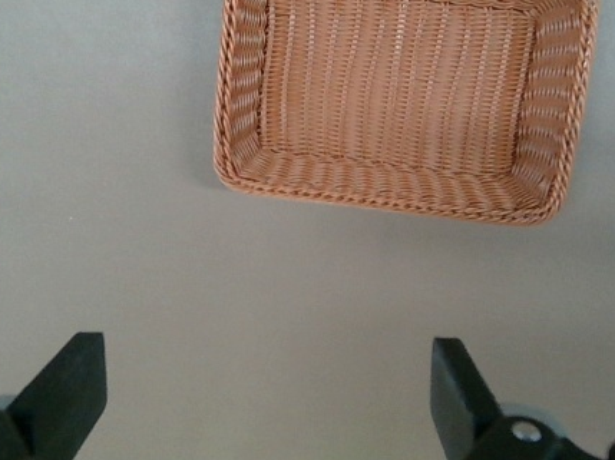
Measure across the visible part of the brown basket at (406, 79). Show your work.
Physical span ≈ 34.3 cm
Edge pixels: (221, 56), (584, 100)
Span in the image = √((584 − 221)² + (100 − 56)²) = 366 px
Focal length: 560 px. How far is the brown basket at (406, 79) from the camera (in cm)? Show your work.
Distance = focal length × physical span / span in the image = 560 × 34.3 / 366 = 52.5 cm
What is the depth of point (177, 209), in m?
0.61
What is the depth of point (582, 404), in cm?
64.3
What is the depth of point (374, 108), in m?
0.59
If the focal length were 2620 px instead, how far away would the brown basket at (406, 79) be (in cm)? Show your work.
Distance = focal length × physical span / span in the image = 2620 × 34.3 / 366 = 245.5 cm
